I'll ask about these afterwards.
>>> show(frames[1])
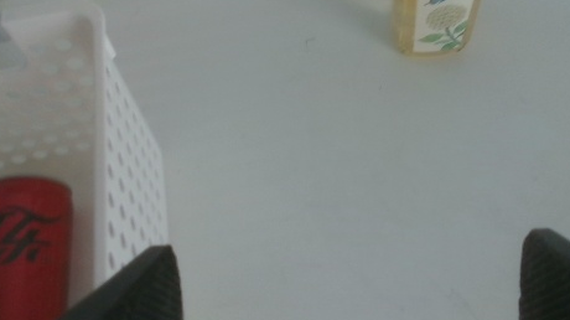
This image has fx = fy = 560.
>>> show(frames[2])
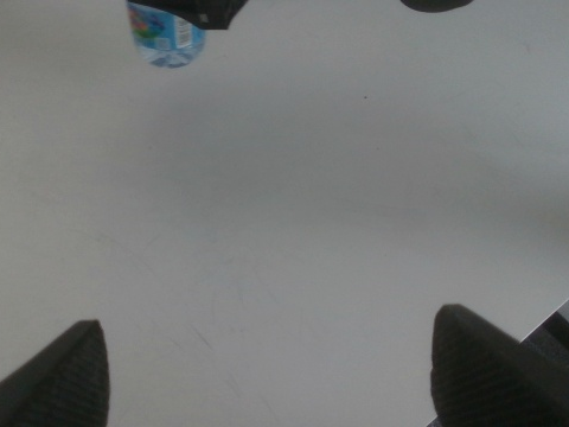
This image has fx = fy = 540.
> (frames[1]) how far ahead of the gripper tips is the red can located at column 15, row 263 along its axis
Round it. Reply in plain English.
I'd say 7 in.
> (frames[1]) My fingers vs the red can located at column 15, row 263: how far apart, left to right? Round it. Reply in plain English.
Approximately 7 in left.
